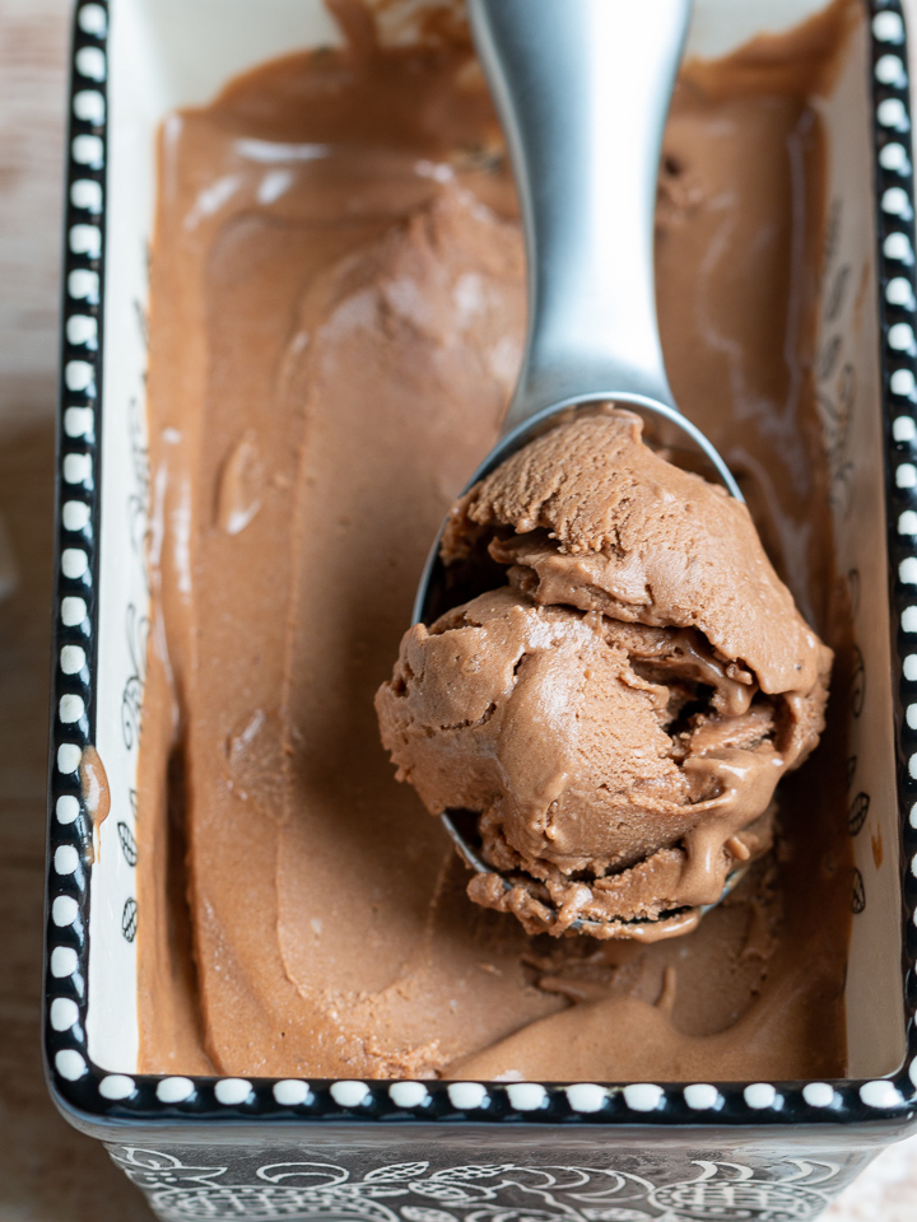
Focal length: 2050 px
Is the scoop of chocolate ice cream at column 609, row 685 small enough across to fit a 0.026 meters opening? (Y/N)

N.

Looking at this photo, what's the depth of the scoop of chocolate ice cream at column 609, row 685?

About 26.4 centimeters.

